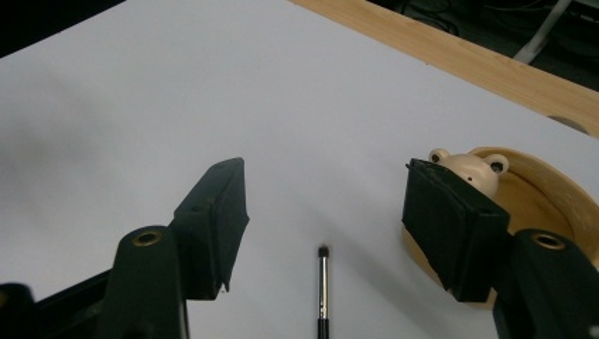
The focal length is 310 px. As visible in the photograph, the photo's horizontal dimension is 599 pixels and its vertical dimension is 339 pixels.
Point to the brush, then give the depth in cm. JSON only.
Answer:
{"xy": [322, 281], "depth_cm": 21.4}

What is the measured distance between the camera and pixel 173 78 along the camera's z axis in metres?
0.34

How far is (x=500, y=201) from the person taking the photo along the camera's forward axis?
20.5cm

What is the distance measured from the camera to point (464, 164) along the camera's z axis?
5.69 inches

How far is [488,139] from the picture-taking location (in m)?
0.28

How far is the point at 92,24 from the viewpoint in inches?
16.17

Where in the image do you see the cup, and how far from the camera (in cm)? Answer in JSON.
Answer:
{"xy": [551, 197], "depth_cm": 17.4}

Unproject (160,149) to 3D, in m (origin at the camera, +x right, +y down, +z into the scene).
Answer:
(-0.131, -0.019, 0.289)

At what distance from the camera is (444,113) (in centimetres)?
29.9

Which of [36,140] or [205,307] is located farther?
[36,140]

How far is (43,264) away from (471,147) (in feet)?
1.19

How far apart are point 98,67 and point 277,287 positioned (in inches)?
13.15

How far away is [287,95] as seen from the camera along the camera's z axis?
1.054 ft

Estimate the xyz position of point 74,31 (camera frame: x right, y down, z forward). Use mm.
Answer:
(-298, -182, 404)

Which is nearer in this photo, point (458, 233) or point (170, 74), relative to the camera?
point (458, 233)

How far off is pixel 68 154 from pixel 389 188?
0.974ft

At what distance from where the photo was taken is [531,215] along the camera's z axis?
7.53 inches

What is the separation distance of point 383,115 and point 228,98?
0.16 metres
